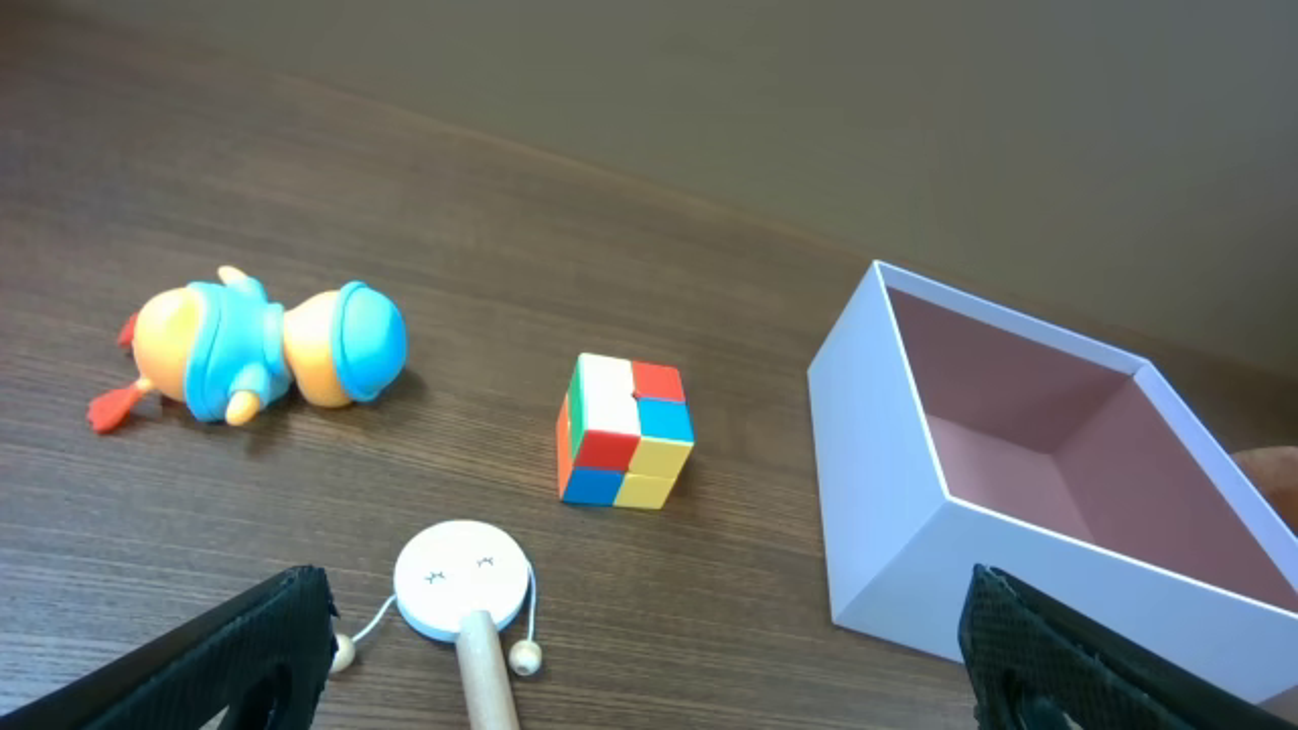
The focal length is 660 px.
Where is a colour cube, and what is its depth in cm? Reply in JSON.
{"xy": [623, 434], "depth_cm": 28.0}
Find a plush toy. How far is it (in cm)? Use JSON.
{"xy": [224, 347], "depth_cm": 26.4}
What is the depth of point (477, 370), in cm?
35.4
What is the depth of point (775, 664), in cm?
27.6
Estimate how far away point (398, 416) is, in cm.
31.3
